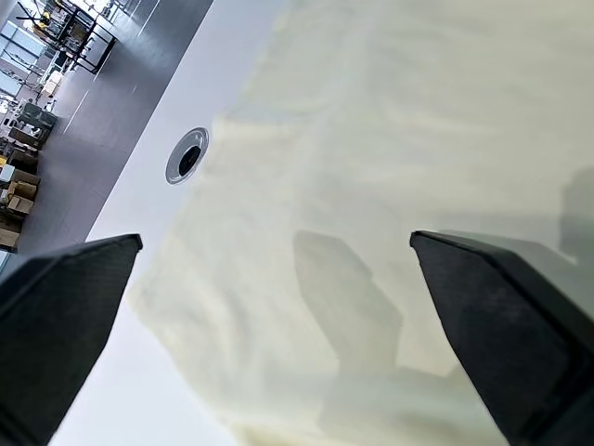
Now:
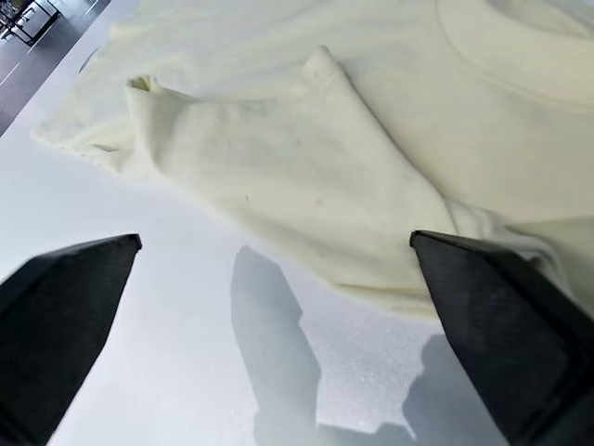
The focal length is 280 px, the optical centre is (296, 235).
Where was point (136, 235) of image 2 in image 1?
on the gripper
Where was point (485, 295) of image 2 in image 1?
on the gripper
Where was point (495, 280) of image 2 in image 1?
on the gripper
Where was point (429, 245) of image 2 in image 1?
on the gripper
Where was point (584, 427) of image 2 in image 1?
on the gripper
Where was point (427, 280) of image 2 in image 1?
on the gripper
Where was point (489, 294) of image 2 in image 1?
on the gripper
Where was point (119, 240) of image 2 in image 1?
on the gripper
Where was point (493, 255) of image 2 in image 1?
on the gripper
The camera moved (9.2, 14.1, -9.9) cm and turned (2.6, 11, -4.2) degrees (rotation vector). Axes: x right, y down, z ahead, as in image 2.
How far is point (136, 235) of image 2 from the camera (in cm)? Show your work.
In image 1: it moves with the camera, so can't triangulate
Estimated depth ≈ 10.2 cm
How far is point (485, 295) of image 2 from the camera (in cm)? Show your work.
In image 1: it moves with the camera, so can't triangulate
Estimated depth ≈ 6.4 cm
